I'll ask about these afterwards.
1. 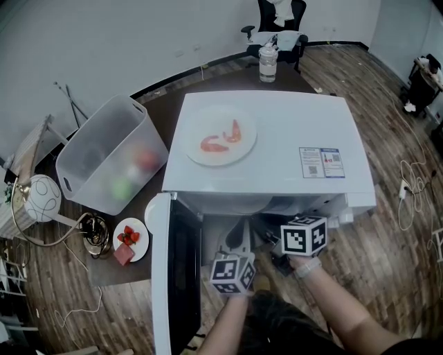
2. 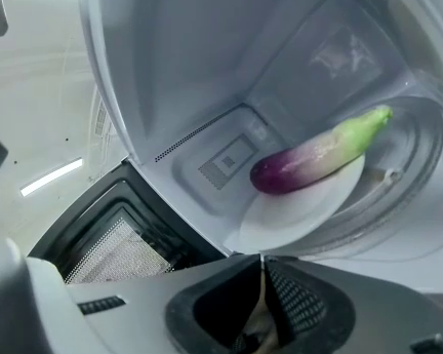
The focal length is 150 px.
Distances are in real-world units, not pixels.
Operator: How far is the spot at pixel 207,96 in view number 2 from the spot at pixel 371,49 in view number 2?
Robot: 24.5 centimetres.
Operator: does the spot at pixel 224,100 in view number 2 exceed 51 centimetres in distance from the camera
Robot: No.
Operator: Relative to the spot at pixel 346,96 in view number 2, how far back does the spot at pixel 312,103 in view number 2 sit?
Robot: 5.2 centimetres.
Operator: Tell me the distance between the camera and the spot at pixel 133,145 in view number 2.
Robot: 16.9 centimetres.
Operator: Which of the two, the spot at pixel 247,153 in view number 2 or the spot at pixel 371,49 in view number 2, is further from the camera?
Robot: The spot at pixel 247,153 in view number 2.
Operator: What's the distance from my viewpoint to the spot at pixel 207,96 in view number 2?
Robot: 20.9 centimetres.
